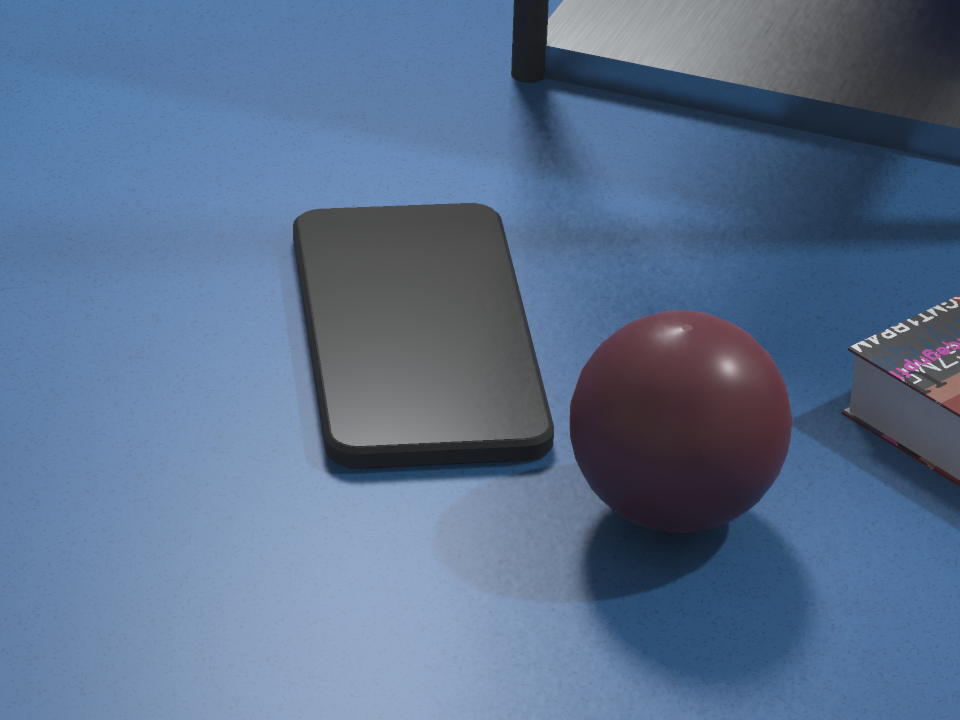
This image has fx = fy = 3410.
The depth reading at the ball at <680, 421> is 99.0 cm.
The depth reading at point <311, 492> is 104.5 cm.
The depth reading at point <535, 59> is 126.6 cm.
